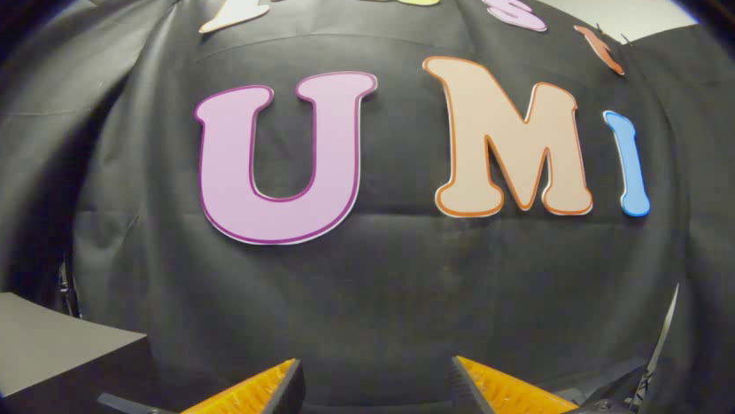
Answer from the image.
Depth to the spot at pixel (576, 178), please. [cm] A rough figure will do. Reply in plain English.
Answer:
The distance from the camera to the spot at pixel (576, 178) is 42 centimetres.
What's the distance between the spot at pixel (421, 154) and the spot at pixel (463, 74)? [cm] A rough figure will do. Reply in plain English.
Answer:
The spot at pixel (421, 154) and the spot at pixel (463, 74) sit about 18 centimetres from each other.
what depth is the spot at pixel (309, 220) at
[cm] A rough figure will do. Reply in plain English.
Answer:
The camera's distance to the spot at pixel (309, 220) comes out to 39 centimetres.
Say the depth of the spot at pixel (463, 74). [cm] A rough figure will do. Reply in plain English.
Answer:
Relative to the camera, the spot at pixel (463, 74) sits at a depth of 41 centimetres.
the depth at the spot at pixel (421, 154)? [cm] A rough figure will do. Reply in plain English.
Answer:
From the viewpoint of this photo, the spot at pixel (421, 154) is 40 centimetres away.
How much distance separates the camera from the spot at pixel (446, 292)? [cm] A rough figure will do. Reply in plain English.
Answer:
Looking through the camera, the spot at pixel (446, 292) is about 38 centimetres away.
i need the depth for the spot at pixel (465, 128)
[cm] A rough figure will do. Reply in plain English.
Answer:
The depth at the spot at pixel (465, 128) is 40 centimetres.
